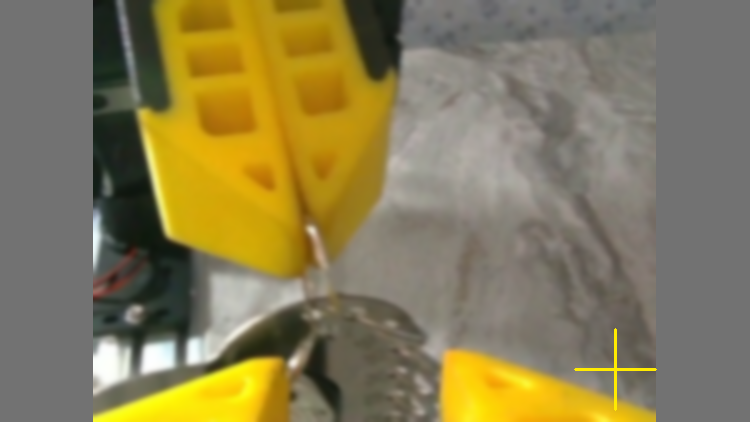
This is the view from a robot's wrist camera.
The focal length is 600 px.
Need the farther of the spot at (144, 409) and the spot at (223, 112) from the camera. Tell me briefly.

Probably the spot at (223, 112).

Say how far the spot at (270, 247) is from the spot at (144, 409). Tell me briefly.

Best guess: 1.6 inches.

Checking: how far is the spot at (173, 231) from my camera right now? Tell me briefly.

Estimated at 4.8 inches.

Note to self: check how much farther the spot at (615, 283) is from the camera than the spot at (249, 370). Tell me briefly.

Something like 15.3 inches.

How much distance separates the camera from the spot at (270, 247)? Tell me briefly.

4.3 inches from the camera.

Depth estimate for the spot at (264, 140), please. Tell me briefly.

Roughly 4.3 inches.

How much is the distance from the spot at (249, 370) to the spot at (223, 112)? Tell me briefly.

The distance is about 2.0 inches.

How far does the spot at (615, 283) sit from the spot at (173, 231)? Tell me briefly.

16.6 inches or so.

